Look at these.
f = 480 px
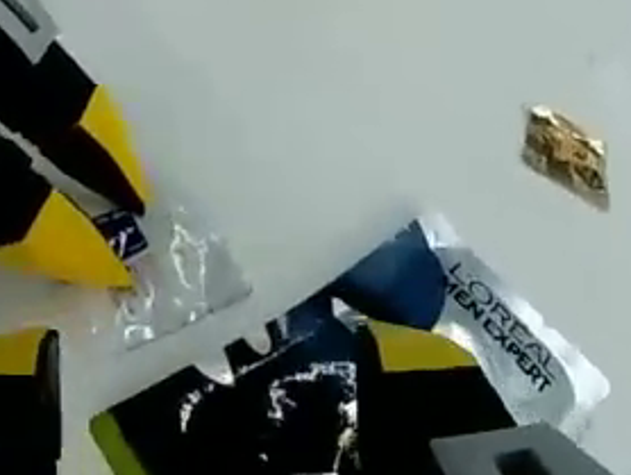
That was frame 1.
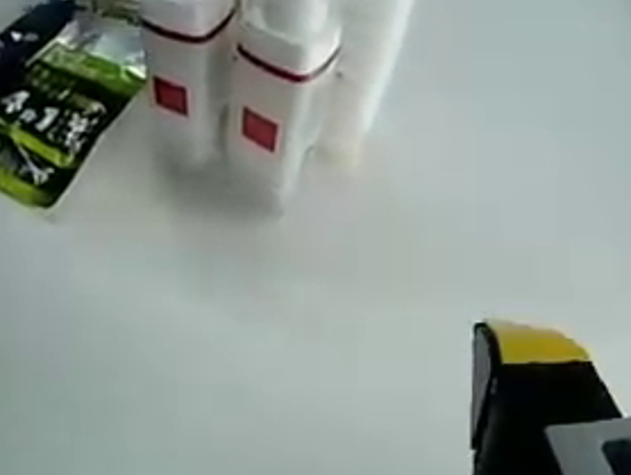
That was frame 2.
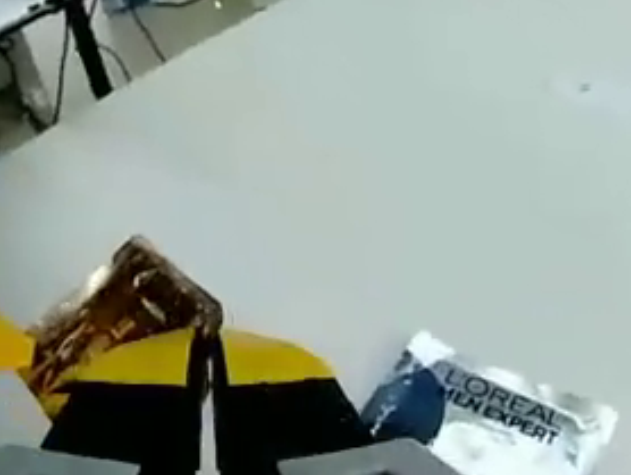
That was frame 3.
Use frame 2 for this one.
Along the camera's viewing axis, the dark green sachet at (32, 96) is 0.215 m out.
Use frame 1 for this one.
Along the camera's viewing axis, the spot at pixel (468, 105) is 0.275 m out.
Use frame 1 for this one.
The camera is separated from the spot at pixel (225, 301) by 0.167 m.
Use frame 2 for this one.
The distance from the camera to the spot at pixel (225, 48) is 0.161 m.
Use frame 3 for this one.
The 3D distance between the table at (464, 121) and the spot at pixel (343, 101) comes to 0.118 m.
